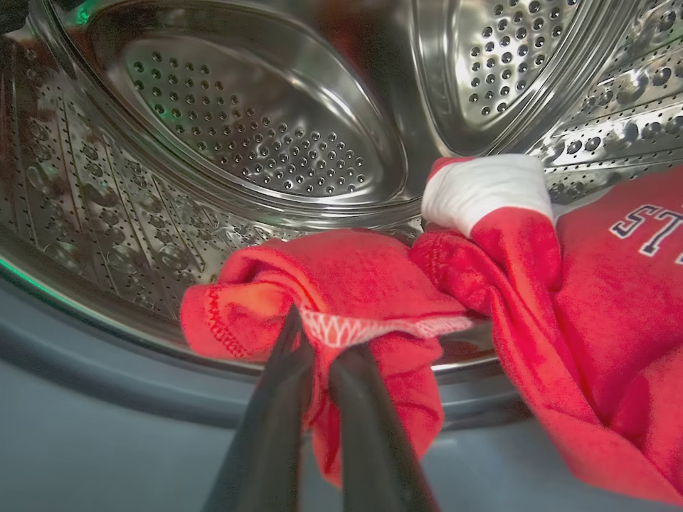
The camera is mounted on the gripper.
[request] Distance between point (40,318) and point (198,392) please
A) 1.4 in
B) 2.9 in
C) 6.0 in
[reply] B
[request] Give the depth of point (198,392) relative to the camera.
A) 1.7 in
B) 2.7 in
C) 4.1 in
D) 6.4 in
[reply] D
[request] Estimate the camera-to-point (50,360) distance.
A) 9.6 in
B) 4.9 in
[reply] B
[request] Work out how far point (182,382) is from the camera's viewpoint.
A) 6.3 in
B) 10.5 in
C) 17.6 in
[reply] A
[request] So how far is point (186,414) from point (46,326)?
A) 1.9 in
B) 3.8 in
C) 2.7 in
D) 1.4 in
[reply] C
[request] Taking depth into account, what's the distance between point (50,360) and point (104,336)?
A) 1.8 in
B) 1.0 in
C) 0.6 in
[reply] B
